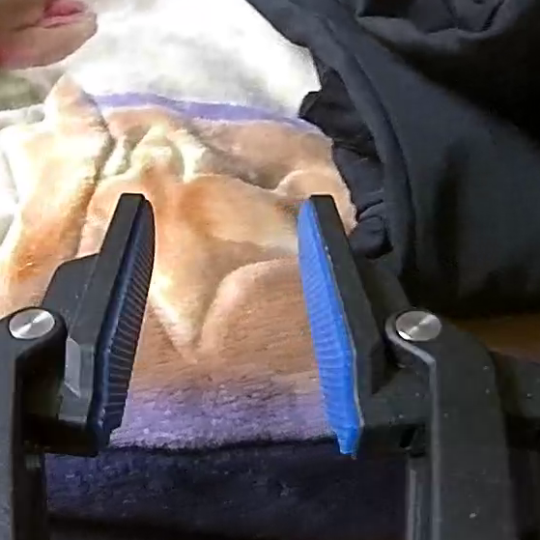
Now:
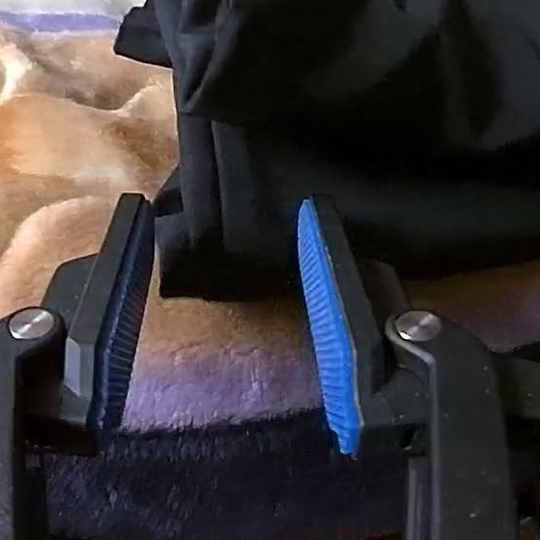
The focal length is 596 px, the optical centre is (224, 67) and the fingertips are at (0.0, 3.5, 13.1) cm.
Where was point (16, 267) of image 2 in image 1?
[223, 313]
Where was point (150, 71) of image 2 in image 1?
[300, 156]
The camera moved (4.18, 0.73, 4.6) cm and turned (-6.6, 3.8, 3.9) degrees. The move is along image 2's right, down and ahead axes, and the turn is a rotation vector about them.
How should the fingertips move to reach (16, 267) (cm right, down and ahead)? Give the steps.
Match in image 1: (223, 313)
Lens distortion: too large to triangulate
Depth by eye ≈ 12.9 cm
Right of the camera ≈ -4.9 cm
Down from the camera ≈ 4.7 cm
Offset = (right, down, depth) - fingertips = (-4.9, 4.7, 12.9) - (0.0, 3.5, 13.1) = (-4.9, 1.2, -0.2) cm
Would the fingertips close on that exact spot? maybe
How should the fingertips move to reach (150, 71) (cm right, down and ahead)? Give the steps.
Match in image 1: (300, 156)
Lens distortion: small
Without the rotation = (300, 156) rotated by (6.6, -3.8, -3.9) degrees = (263, 82)
Disparity in x = 263 - 150 = 113 px
Pixels from centre = 263 - 224 = 39 px
Depth = (focal length * move right - pixels from centre * move ahead) / disparity = (596 * 4.18 - 39 * 4.6) / 113 = (2491.28 - 179.4) / 113 = 2311.88 / 113 = 20.5 cm
Right of the camera = (x - centre x) * depth / focal length = (150 - 224) * 20.5 / 596 = -2.5 cm
Down from the camera = (y - centre y) * depth / focal length = (71 - 67) * 20.5 / 596 = 0.1 cm
Offset = (right, down, depth) - fingertips = (-2.5, 0.1, 20.5) - (0.0, 3.5, 13.1) = (-2.5, -3.4, 7.4) cm
Would the fingertips close on that exact spot? no
